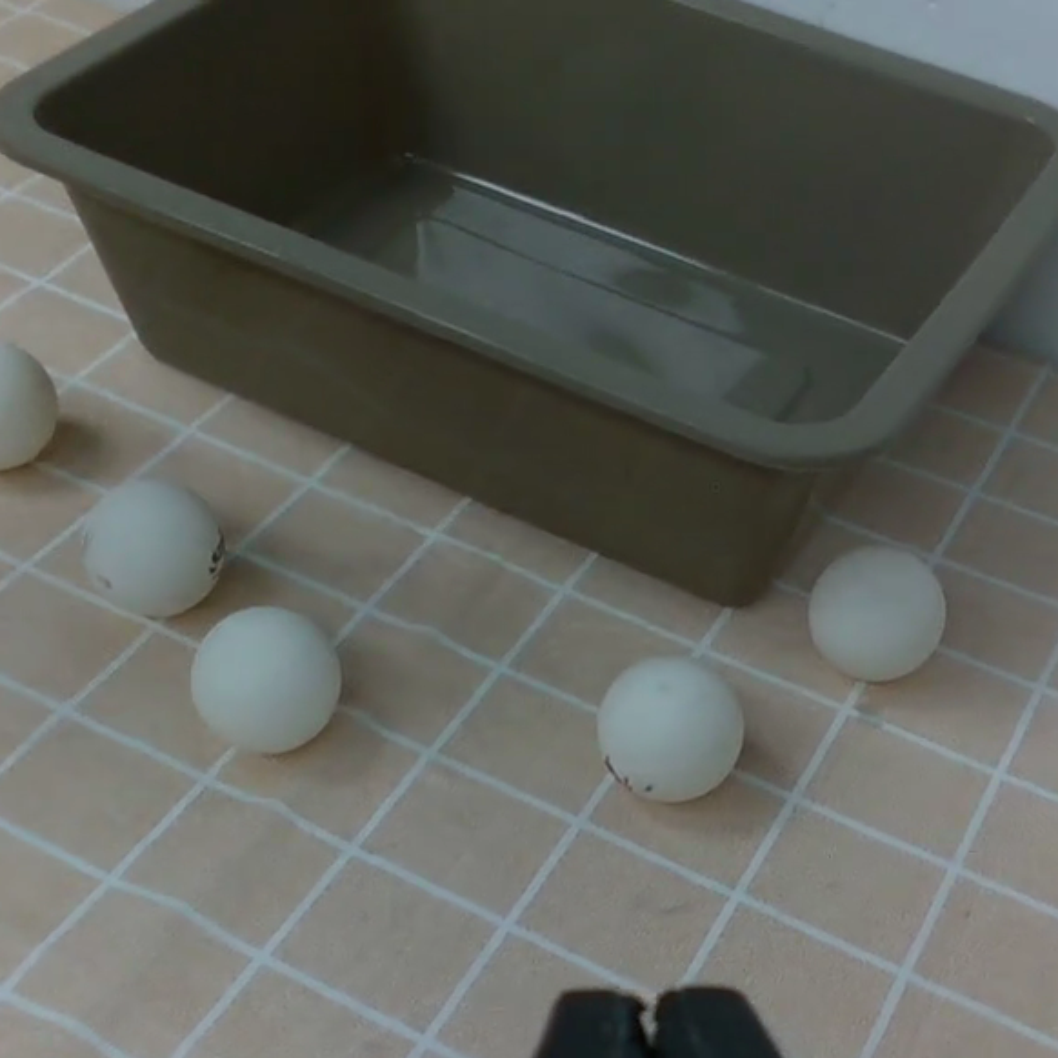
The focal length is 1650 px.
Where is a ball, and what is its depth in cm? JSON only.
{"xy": [671, 729], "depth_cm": 43.3}
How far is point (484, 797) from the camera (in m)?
0.454
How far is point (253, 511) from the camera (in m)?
0.527
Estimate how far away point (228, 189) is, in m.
0.604
